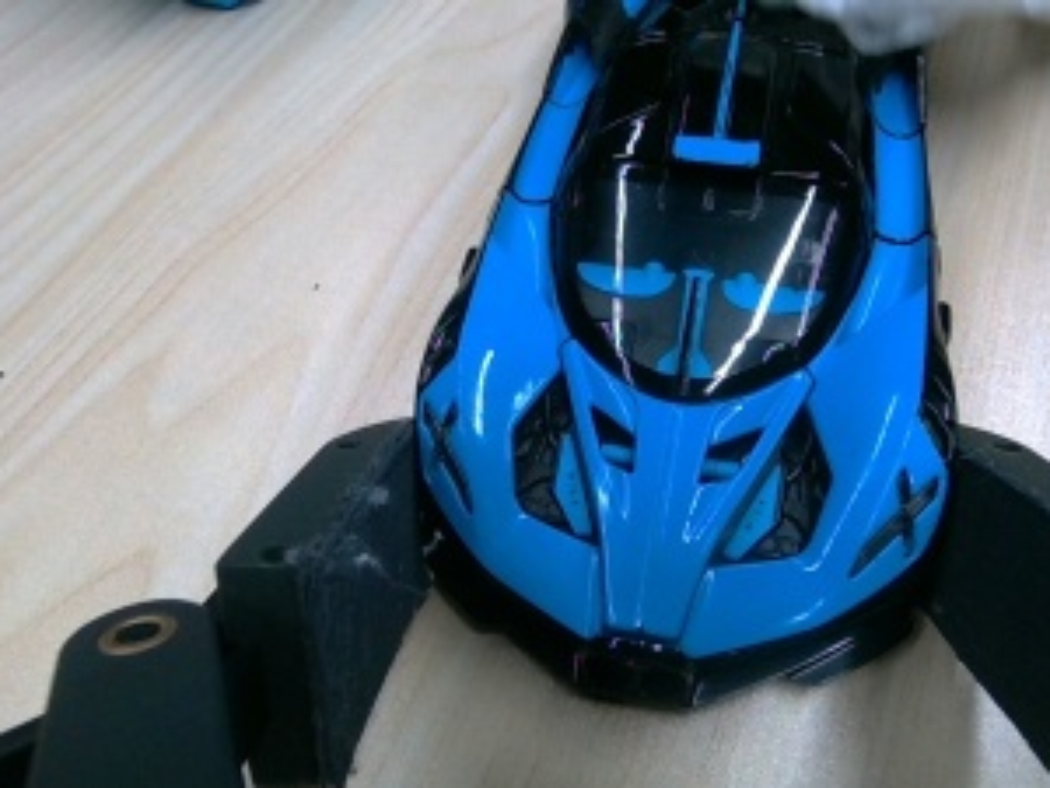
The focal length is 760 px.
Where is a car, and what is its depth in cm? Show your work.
Position in the image: (684, 411)
Endpoints: (423, 361), (941, 346)
Apparent span = sqrt((941 - 423)**2 + (361 - 346)**2) = 518 px
True span ~ 6.0 cm
Distance from the camera = focal length * true span / apparent span = 760 * 6.0 / 518 = 8.8 cm
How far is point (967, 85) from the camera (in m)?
0.158
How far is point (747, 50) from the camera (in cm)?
9.9
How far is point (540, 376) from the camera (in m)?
0.085
